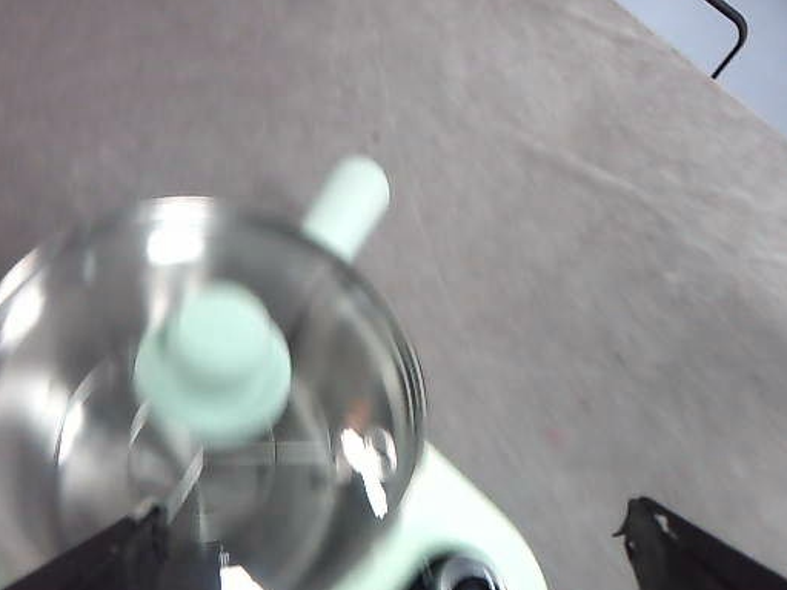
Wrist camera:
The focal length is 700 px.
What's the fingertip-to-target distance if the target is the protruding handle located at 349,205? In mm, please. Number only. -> 238
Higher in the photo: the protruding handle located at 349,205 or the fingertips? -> the protruding handle located at 349,205
